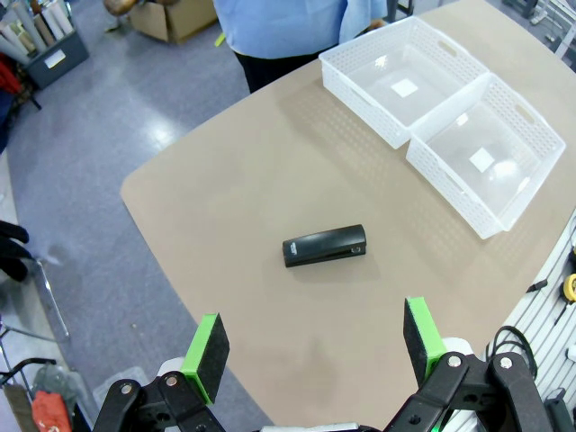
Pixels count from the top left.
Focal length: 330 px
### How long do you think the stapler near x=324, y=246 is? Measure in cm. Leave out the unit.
11.4

